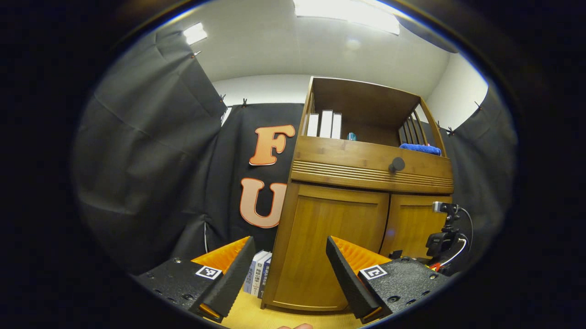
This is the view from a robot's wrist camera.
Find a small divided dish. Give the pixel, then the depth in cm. not in this picture
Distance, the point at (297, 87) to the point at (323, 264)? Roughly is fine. ~196 centimeters
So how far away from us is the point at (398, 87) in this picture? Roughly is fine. ~138 centimeters
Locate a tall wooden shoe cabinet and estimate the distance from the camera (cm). (362, 196), 32 centimeters
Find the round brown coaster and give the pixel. round brown coaster not visible
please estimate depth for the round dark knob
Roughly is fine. ~29 centimeters
